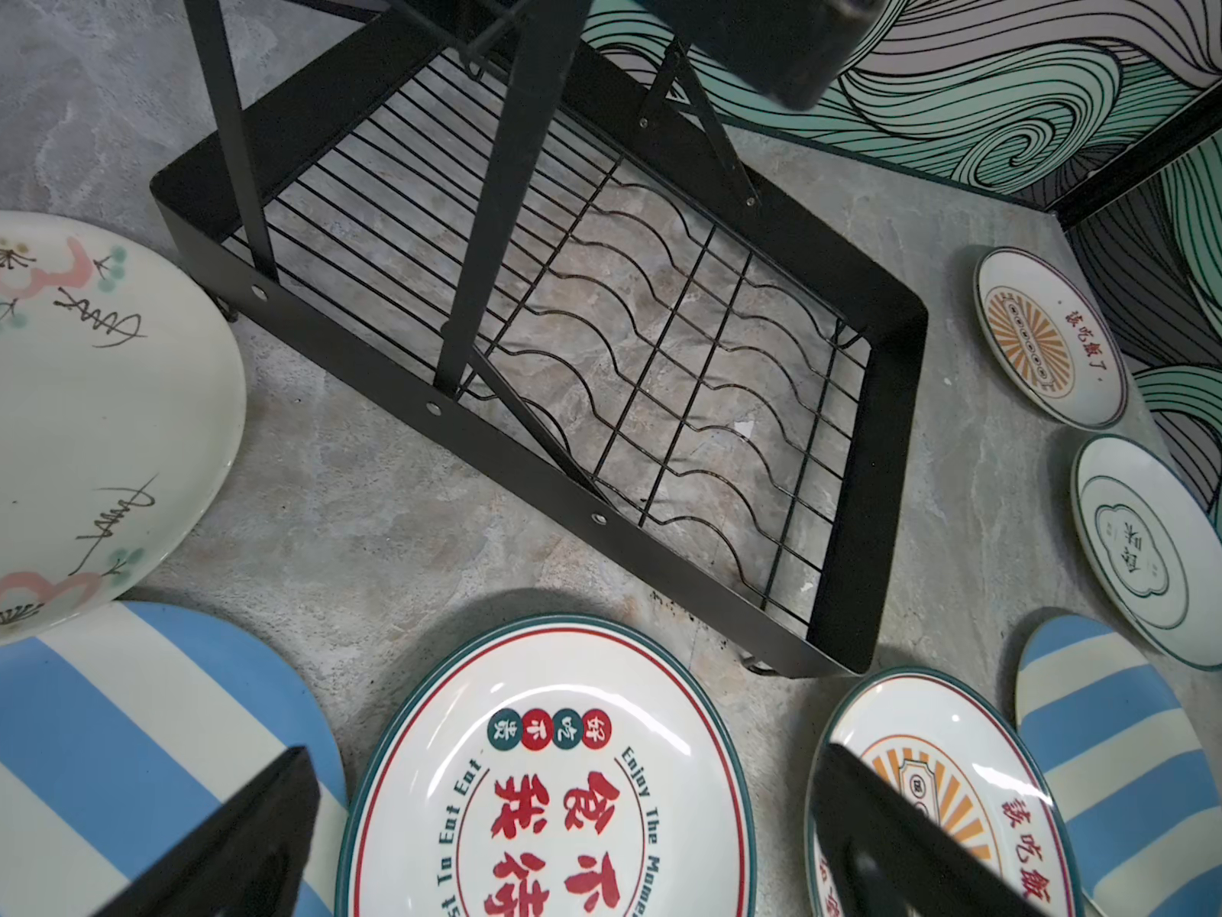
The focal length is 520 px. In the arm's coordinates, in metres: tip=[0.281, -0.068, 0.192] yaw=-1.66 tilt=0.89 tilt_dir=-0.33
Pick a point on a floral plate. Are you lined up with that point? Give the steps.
Floral plate: pixel (1, 413)
Going straight down, the gripper lands at: (456, 725)
Offset right in the picture ~ -0.218 m
Offset up in the picture ~ 0.127 m
Picture right, in the arm's axes = (cos(yaw), sin(yaw)) = (cos(-1.66), sin(-1.66)) = (-0.089, -0.996)
Picture up, in the arm's axes = (-sin(yaw), cos(yaw)) = (0.996, -0.089)
Move = offset right * picture right + offset up * picture up = -0.218 * (-0.089, -0.996) + 0.127 * (0.996, -0.089) = (0.146, 0.206) m
New position = tip + move = (0.281, -0.068) + (0.146, 0.206) = (0.427, 0.138) m
Length of the move = sqrt(0.146**2 + 0.206**2) = 0.252 m
Lined up (within 0.02 m)? 0.252 >= 0.02, so no
